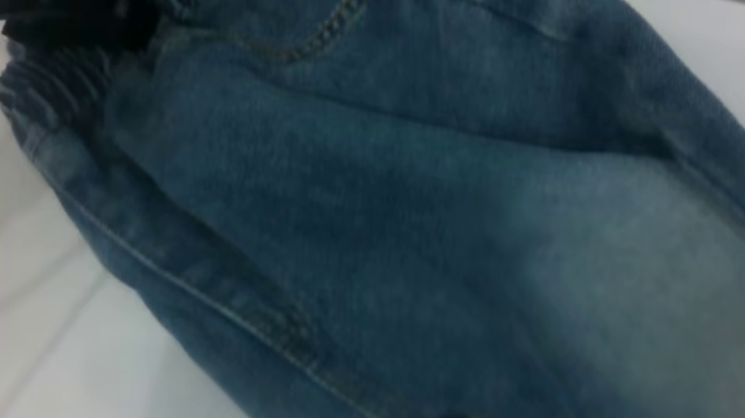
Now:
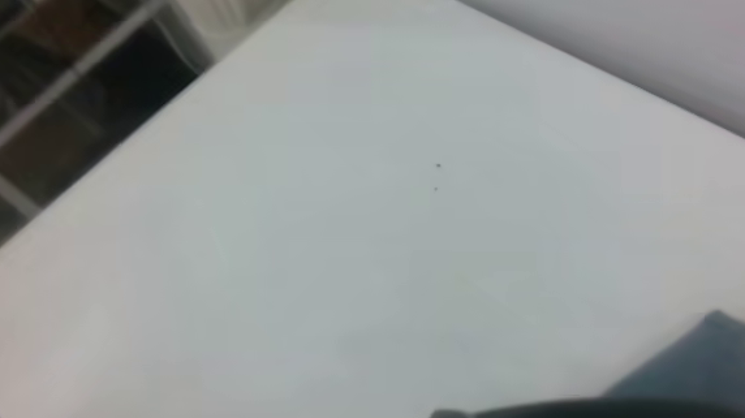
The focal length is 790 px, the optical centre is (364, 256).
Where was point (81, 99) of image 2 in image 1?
out of view
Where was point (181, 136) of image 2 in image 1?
out of view
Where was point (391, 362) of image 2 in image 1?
out of view
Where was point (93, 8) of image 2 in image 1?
out of view
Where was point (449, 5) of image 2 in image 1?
out of view
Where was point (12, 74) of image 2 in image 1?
out of view
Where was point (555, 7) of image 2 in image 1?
out of view
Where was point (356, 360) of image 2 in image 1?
out of view
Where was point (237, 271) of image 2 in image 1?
out of view
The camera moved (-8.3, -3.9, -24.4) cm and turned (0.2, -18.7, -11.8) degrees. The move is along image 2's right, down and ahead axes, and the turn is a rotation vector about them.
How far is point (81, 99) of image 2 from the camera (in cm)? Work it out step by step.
Match in image 1: out of view, so can't triangulate
Depth by eye ≈ 206.9 cm
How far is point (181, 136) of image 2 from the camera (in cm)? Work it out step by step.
Match in image 1: out of view, so can't triangulate
Depth by eye ≈ 83.7 cm
